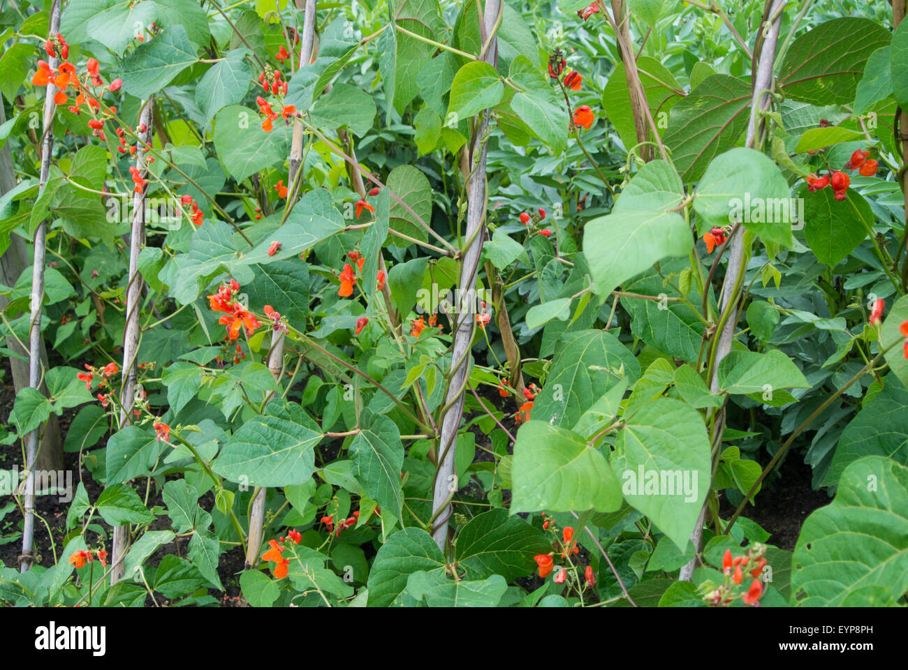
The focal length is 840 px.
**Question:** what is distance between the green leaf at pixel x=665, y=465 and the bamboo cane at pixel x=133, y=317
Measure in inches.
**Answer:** approximately 30.2 inches

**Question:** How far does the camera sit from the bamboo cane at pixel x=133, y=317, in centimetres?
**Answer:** approximately 111.3 centimetres

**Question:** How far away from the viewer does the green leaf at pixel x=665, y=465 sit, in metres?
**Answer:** approximately 0.627 metres

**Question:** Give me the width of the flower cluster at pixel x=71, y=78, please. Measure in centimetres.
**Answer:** approximately 6.3 centimetres

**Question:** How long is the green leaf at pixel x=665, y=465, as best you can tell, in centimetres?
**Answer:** approximately 11.2 centimetres

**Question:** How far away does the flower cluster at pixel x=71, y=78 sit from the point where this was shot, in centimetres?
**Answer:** approximately 96.1 centimetres

